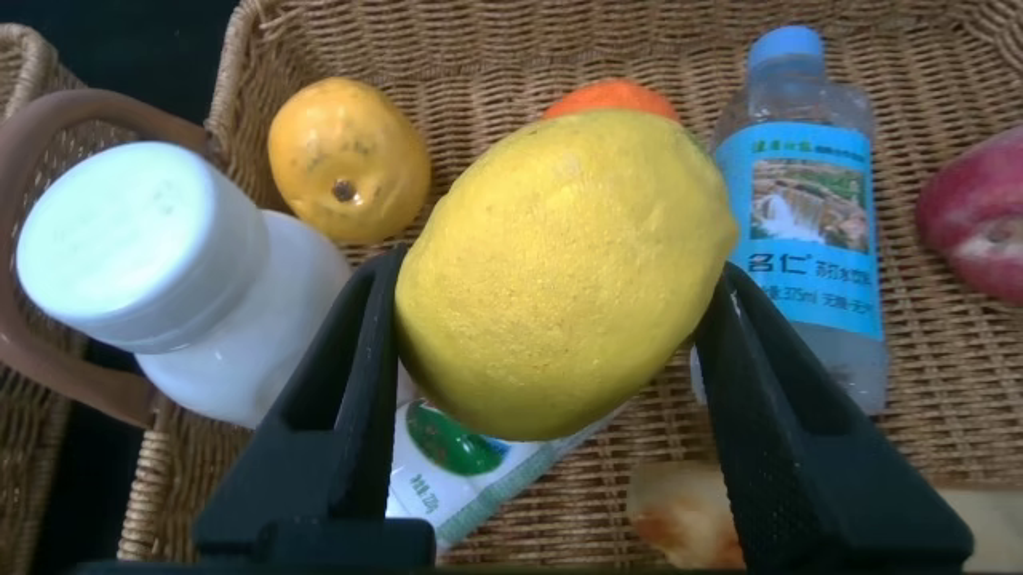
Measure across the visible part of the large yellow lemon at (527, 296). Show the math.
Actual span ≈ 7.8 cm
Edges: (415, 380), (712, 161)
Span in the image = √((712 − 415)² + (380 − 161)²) = 369 px
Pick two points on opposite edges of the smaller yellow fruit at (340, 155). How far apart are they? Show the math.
Actual span ≈ 7.2 cm
Edges: (286, 101), (410, 224)
Span in the image = √((410 − 286)² + (224 − 101)²) = 175 px
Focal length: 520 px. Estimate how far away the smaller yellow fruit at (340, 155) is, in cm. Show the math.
Depth = focal length × actual span ÷ span in the image = 520 × 7.2 ÷ 175 = 21.4 cm
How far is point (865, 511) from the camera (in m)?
0.074
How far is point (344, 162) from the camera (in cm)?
21.5
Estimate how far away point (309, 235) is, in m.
0.133
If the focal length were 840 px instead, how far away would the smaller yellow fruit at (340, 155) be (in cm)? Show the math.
Depth = focal length × actual span ÷ span in the image = 840 × 7.2 ÷ 175 = 34.6 cm
